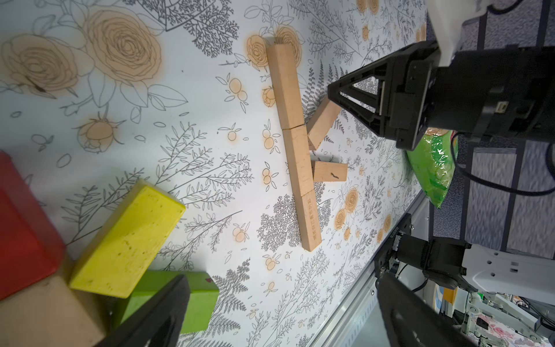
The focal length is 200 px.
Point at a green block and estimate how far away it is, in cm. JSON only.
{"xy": [205, 291], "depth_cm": 14.8}
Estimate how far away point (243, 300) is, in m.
0.207
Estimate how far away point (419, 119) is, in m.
0.148
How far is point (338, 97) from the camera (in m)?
0.213
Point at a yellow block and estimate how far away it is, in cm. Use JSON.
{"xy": [112, 264], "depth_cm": 10.9}
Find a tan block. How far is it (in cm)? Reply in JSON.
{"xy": [280, 52], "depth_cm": 18.7}
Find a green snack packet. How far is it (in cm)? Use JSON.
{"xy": [430, 158], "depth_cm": 42.3}
